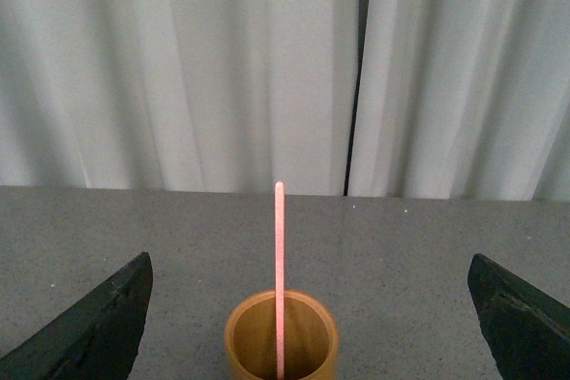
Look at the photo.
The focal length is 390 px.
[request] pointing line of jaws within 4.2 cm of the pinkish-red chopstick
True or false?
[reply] false
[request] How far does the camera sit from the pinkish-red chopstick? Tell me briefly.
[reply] Seen from the camera, the pinkish-red chopstick lies at a depth of 29.4 cm.
